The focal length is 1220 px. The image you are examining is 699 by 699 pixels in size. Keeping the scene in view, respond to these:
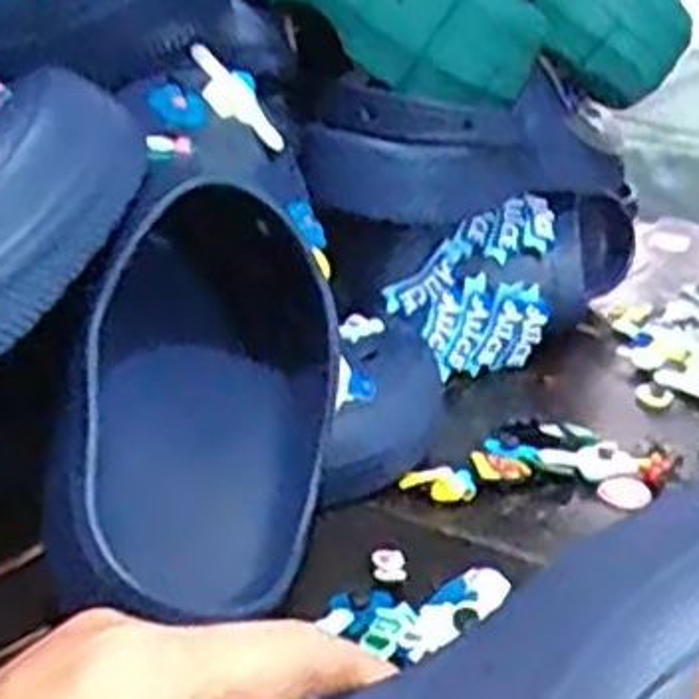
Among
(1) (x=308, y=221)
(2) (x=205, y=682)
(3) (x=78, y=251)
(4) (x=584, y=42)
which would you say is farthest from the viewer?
(4) (x=584, y=42)

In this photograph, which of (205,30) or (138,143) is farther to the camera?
(205,30)

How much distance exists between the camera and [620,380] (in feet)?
2.362

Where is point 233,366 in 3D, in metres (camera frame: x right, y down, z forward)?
(-0.052, 0.008, 0.559)

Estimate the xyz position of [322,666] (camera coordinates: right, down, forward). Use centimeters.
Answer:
(-0.6, 7.3, 28.2)

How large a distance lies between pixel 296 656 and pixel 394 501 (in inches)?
11.93

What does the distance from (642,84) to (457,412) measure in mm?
219

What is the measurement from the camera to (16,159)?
45.4 cm

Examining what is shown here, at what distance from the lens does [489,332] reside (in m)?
0.702

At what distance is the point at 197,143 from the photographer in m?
0.542

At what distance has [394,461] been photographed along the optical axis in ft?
1.914

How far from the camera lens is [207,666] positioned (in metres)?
0.265

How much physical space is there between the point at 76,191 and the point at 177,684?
0.834 ft

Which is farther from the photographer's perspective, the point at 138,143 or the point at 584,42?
the point at 584,42

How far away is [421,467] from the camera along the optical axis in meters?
0.604

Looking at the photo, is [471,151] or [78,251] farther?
[471,151]

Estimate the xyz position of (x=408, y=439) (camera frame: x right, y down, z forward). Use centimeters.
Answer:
(2.9, 4.4, 59.0)

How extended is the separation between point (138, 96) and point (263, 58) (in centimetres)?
11.6

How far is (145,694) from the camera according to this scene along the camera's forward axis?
0.253 m

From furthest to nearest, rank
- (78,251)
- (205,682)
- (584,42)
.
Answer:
(584,42) > (78,251) > (205,682)

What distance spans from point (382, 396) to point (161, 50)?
0.193 m

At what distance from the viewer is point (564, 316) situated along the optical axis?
0.731 m

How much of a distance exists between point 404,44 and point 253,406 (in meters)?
0.199
